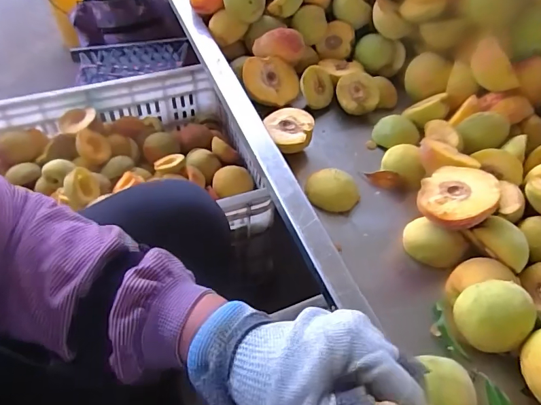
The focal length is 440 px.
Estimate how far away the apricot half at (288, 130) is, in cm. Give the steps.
Endpoints: (263, 122), (314, 122)
True size ~ 6.3 cm
Apparent size = 314 - 263 = 51 px
Distance = focal length * true size / apparent size = 440 * 6.3 / 51 = 54.4 cm
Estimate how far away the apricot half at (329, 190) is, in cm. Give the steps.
Endpoints: (304, 190), (359, 190)
True size ~ 6.2 cm
Apparent size = 359 - 304 = 55 px
Distance = focal length * true size / apparent size = 440 * 6.2 / 55 = 49.6 cm
